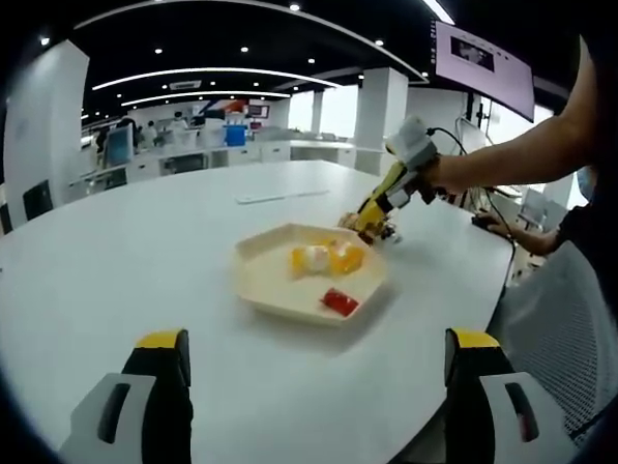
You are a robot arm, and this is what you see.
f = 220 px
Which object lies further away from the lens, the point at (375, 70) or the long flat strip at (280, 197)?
That's the point at (375, 70).
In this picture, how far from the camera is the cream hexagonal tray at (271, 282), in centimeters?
Around 28.6 cm.
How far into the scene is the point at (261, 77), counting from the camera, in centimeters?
I'd estimate 513.5 cm.
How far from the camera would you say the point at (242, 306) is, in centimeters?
Estimated at 24.6 cm.
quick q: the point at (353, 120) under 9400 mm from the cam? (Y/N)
Y
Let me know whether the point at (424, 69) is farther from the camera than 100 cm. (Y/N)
Y
